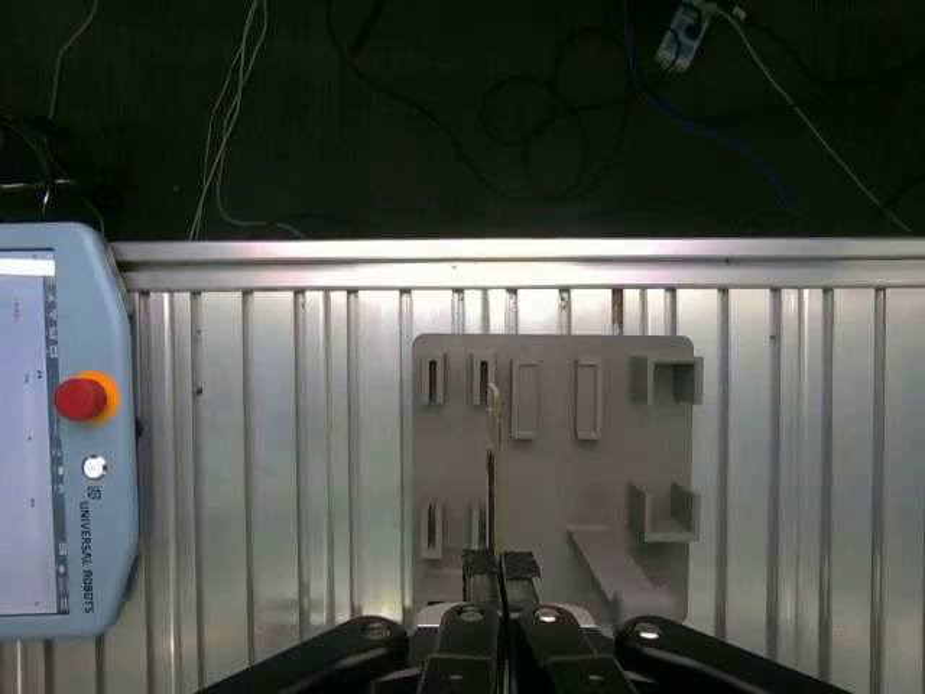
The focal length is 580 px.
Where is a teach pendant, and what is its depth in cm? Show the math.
Location: (58, 477)
Edge pixels: (69, 223), (69, 636)
Span in pixels = 636 - 223 = 413 px
Real span ~ 29.3 cm
Distance = focal length * real span / span in pixels = 580 * 29.3 / 413 = 41.1 cm
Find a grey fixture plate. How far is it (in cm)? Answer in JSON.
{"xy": [557, 477], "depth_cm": 42.4}
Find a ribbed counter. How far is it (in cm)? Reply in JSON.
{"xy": [289, 433], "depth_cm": 43.4}
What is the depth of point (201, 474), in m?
0.44
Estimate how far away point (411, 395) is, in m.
0.43
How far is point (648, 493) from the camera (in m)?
0.39
